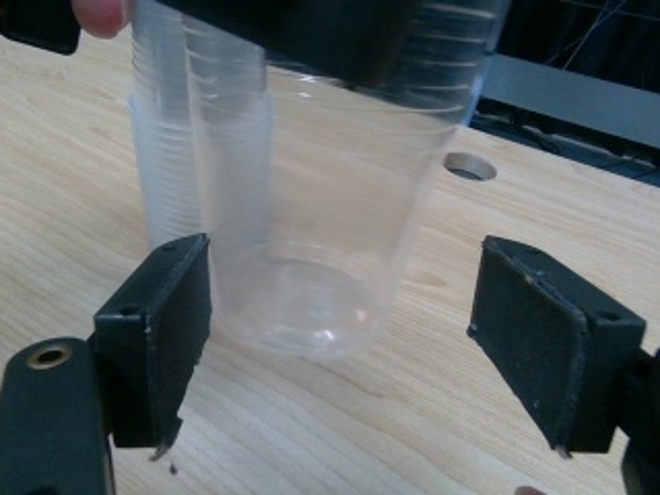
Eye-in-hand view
The actual distance between the spot at (x=331, y=374) and the spot at (x=506, y=62) is close to 159.1cm.
The distance separating the spot at (x=454, y=417) and the spot at (x=118, y=71) is roughly 46.9cm.
The spot at (x=120, y=192) lies at roughly 30.2cm from the camera.
The straight-line distance between the spot at (x=446, y=312) and the spot at (x=120, y=192) is 22.8cm.
